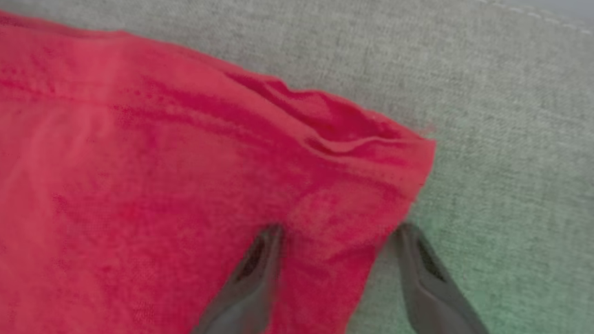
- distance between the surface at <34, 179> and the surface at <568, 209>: 17.6 centimeters
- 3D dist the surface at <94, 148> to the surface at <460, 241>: 12.3 centimeters
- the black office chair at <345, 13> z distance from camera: not in frame
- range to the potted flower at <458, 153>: no potted flower in this image
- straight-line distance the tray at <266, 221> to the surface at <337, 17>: not in view
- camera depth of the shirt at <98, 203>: 11.6 centimeters
